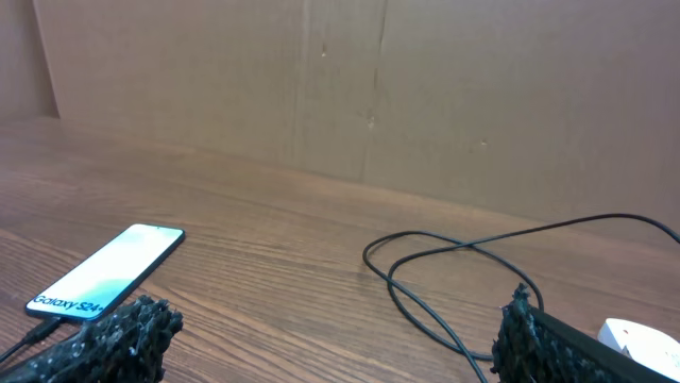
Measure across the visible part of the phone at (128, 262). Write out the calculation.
Physical size ≈ 15.3 cm
Opposite edges: (57, 315), (173, 229)
Apparent size = √((173 − 57)² + (315 − 229)²) = 144 px
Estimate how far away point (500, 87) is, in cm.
53.3
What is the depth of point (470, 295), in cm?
39.3
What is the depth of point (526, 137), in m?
0.545
